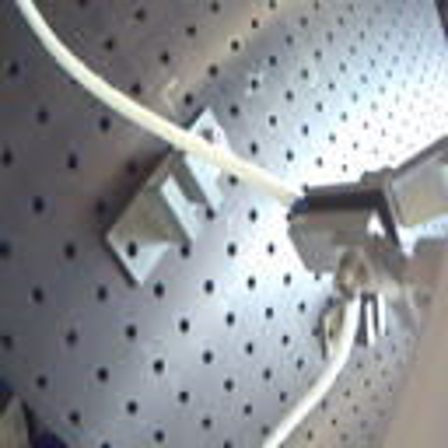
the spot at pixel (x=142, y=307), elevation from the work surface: 0.0 cm
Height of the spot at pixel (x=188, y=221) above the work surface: 2.8 cm
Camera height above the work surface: 19.3 cm
